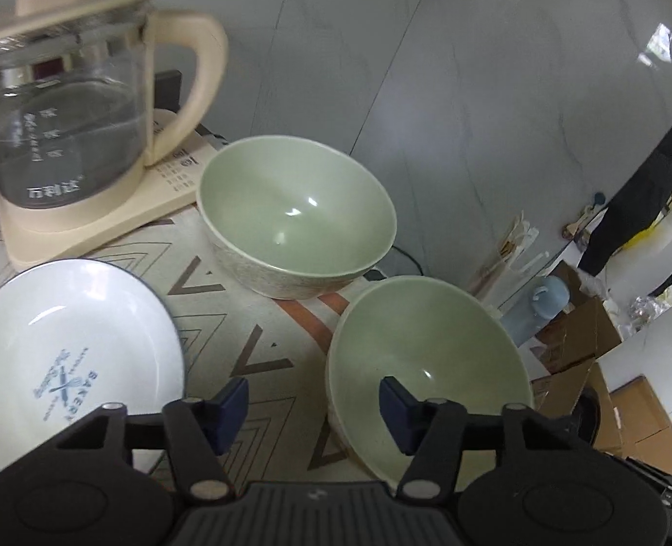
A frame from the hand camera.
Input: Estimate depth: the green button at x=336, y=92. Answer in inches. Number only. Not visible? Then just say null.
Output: null
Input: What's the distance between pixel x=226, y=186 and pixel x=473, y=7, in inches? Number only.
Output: 27.3
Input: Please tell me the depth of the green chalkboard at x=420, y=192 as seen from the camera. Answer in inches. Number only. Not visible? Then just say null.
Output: null
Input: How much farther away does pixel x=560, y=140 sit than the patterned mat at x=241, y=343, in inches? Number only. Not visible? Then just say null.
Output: 13.9
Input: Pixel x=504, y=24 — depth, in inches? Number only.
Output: 21.6
